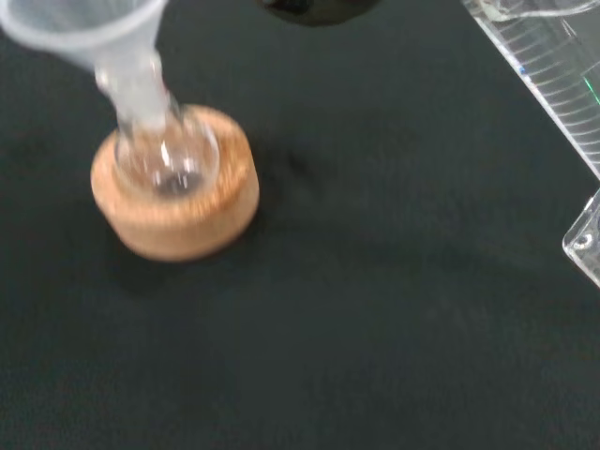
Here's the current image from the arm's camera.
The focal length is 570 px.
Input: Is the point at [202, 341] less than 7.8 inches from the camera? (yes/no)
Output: no
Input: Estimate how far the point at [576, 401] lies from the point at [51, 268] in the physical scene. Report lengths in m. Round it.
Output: Straight line: 0.25 metres.
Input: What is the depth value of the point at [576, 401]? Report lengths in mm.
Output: 231 millimetres.
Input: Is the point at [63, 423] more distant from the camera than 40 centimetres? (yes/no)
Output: no
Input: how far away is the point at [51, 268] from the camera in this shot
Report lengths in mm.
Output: Estimated at 286 millimetres.
